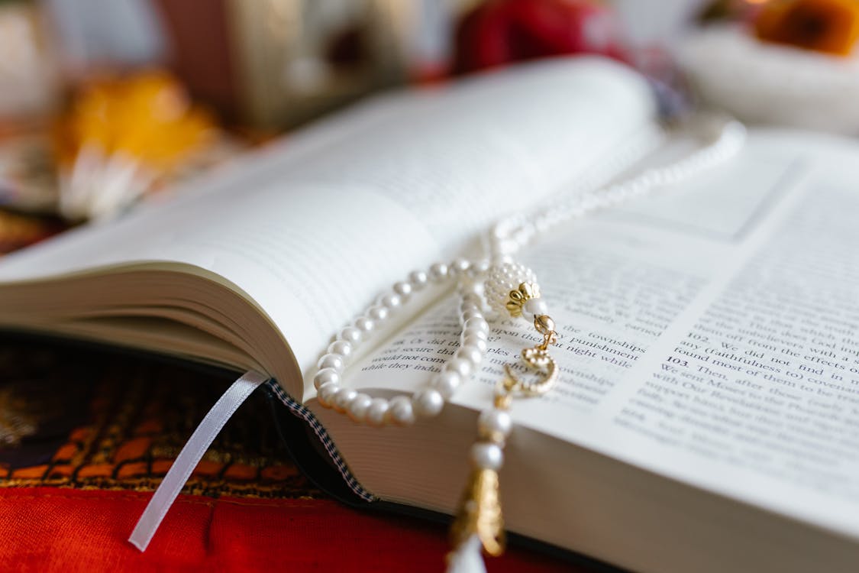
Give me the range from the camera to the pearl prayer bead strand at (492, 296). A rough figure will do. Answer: 35 cm
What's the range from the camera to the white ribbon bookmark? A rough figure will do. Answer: 32 cm
